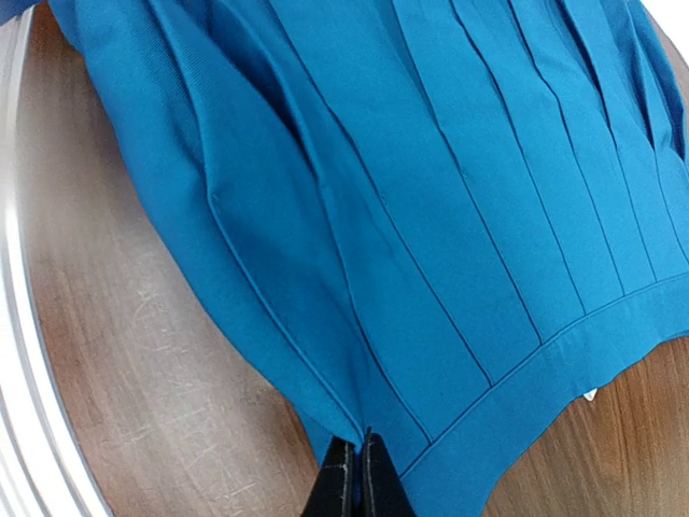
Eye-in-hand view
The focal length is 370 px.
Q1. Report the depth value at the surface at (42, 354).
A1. 13.8 cm

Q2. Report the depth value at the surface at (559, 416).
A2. 17.2 cm

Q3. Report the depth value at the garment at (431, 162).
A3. 17.6 cm

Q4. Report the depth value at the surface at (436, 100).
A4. 18.3 cm

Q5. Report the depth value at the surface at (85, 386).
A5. 14.0 cm

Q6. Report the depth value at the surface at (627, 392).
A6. 18.2 cm

